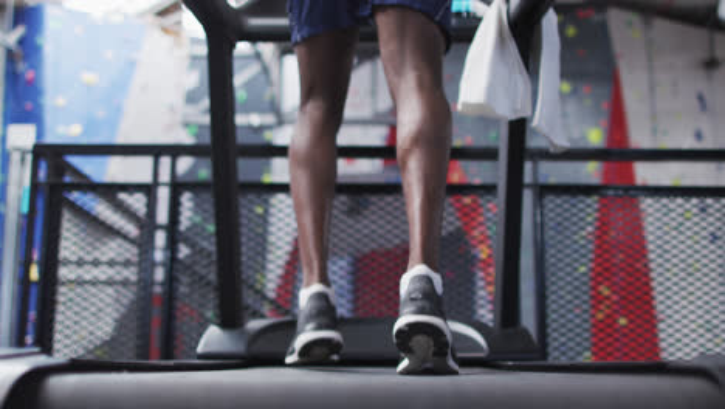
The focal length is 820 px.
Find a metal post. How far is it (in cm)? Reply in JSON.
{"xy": [225, 178], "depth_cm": 199.6}
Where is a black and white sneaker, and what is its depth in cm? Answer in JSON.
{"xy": [423, 326], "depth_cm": 143.3}
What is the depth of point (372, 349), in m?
1.952
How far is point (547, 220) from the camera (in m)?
2.434
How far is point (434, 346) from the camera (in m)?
1.446
